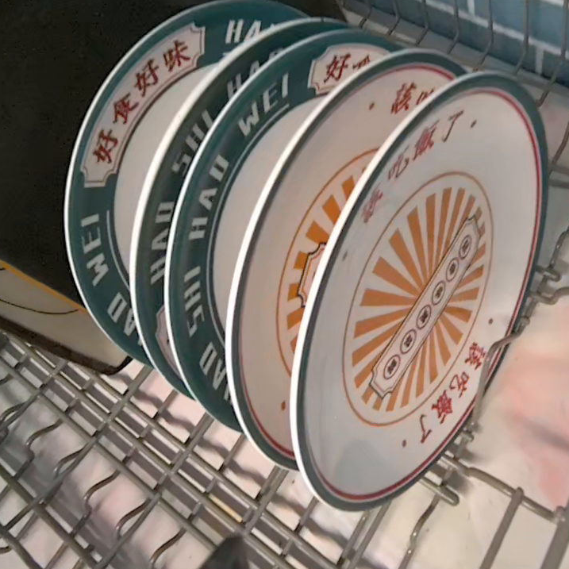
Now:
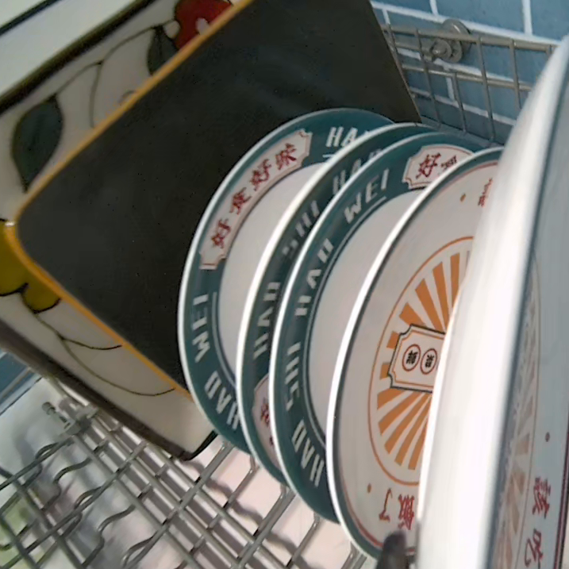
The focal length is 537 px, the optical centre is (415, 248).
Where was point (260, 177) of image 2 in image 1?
[147, 81]
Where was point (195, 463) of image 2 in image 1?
[122, 376]
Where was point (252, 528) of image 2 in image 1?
[183, 436]
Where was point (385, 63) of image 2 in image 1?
out of view
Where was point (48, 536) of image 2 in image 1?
out of view
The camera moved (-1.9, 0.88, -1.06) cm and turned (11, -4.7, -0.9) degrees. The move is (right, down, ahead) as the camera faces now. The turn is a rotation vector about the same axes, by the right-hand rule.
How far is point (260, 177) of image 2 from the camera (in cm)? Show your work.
In image 1: (147, 81)
Lens distortion: small, but non-square pixels can throw off triangulation
Estimated depth ≈ 23.8 cm
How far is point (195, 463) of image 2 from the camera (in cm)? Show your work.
In image 1: (122, 376)
Lens distortion: small, but non-square pixels can throw off triangulation
Estimated depth ≈ 34.2 cm
